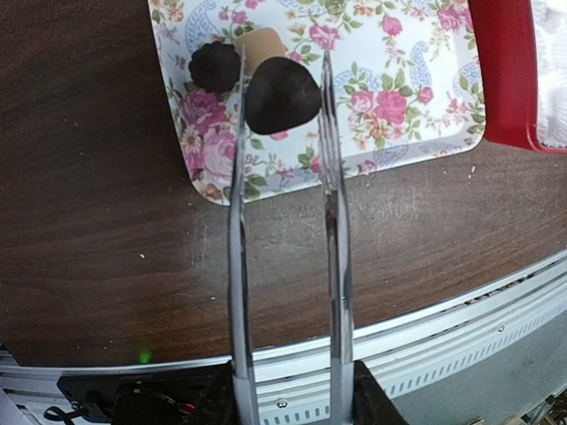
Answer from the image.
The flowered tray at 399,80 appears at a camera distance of 0.18 m.
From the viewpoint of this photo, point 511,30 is 0.14 m away.
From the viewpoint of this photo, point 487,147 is 0.21 m away.
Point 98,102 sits 0.15 m from the camera.
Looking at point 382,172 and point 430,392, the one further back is point 430,392.
